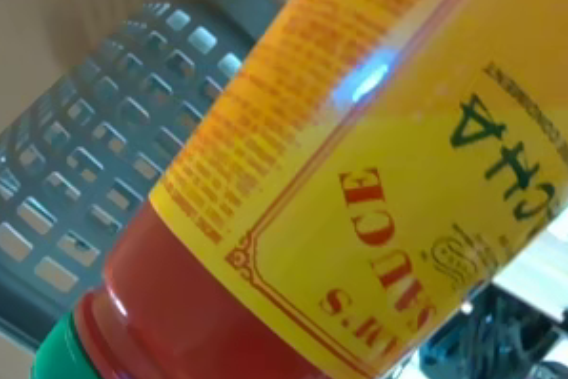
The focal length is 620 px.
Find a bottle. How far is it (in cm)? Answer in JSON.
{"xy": [248, 343], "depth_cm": 9.0}
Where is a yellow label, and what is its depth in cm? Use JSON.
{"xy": [511, 12], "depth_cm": 8.3}
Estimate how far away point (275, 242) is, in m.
0.089
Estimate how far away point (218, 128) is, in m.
0.098
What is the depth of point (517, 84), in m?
0.084
